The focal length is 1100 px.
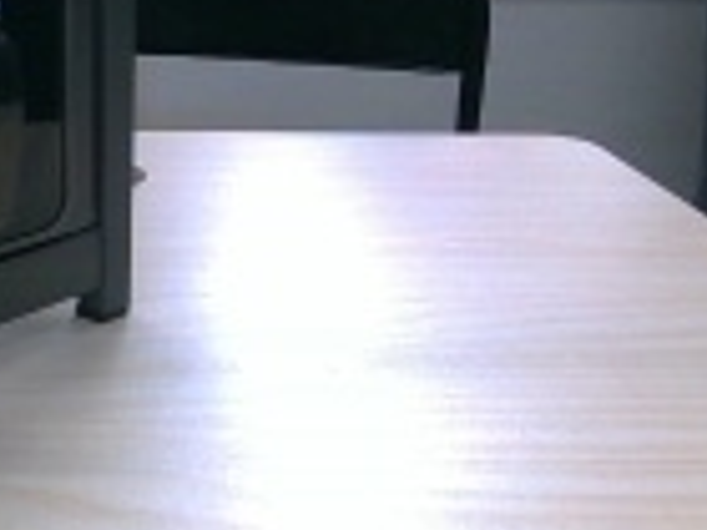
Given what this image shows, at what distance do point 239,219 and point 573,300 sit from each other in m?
0.116

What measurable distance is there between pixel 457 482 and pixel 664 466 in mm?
45

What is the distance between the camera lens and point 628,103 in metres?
1.763

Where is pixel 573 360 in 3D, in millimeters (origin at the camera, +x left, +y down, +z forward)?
(-52, 23, 287)

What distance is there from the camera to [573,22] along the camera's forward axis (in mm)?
1717

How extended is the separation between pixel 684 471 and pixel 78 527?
0.122m

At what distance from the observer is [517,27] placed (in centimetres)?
171.6

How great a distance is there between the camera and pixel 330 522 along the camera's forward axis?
0.202 m

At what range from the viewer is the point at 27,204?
0.227 meters

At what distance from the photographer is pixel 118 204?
0.252 metres

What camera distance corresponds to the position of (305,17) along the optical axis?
98.6 centimetres

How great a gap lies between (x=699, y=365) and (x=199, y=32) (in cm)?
79.4

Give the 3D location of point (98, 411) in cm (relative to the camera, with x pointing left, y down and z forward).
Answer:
(5.5, 3.2, 23.4)

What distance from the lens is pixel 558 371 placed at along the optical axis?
281 mm

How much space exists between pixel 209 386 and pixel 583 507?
3.29 inches

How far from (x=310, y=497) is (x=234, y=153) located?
29.0cm

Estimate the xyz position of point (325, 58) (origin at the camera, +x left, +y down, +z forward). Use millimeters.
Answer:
(28, -189, 1008)

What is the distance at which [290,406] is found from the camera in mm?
247
